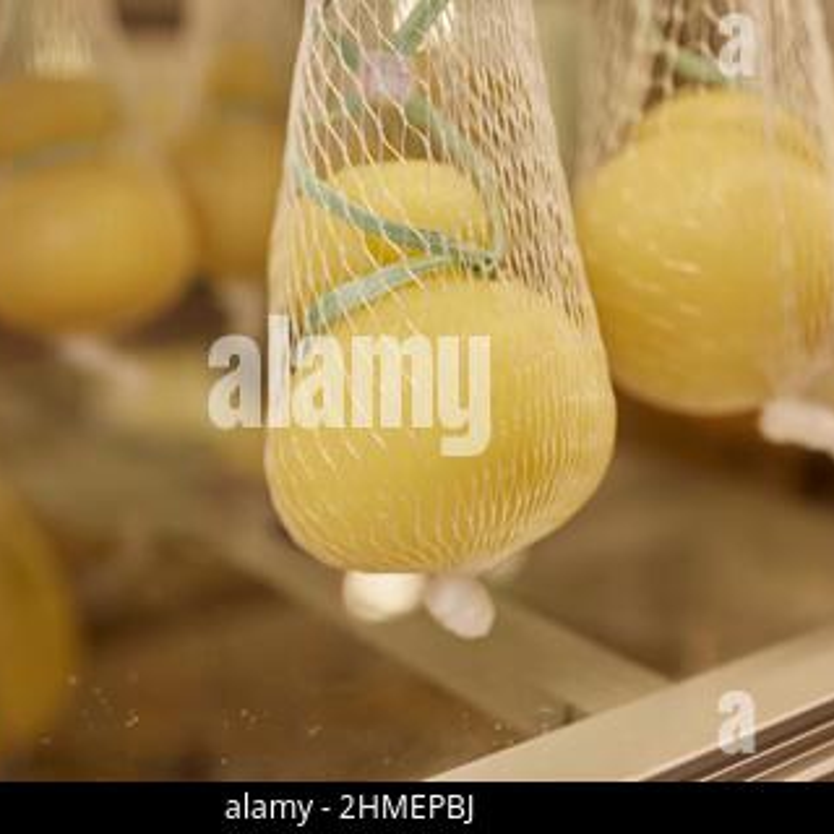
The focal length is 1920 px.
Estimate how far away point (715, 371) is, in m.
0.731
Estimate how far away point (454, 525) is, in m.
0.635
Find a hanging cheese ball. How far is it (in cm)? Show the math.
Pixel: (410, 462)
Endpoints: (293, 535), (600, 350)
Size in pixels = √((600 - 293)² + (535 - 350)²) = 358 px
True size ≈ 11.8 cm
Distance from the camera = focal length × true size / size in pixels = 1920 × 11.8 / 358 = 63.3 cm
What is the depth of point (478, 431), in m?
0.625
